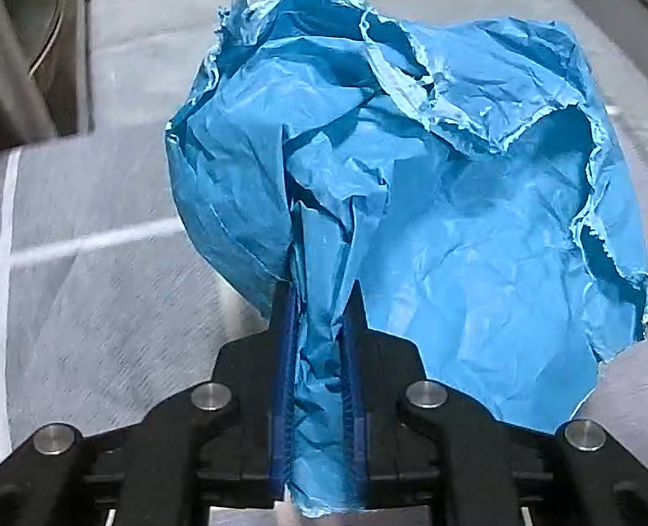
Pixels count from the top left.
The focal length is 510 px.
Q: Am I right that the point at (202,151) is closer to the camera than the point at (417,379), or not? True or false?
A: false
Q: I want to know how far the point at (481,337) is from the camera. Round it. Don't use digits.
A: fourteen centimetres
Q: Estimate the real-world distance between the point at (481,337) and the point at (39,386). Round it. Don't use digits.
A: eighteen centimetres
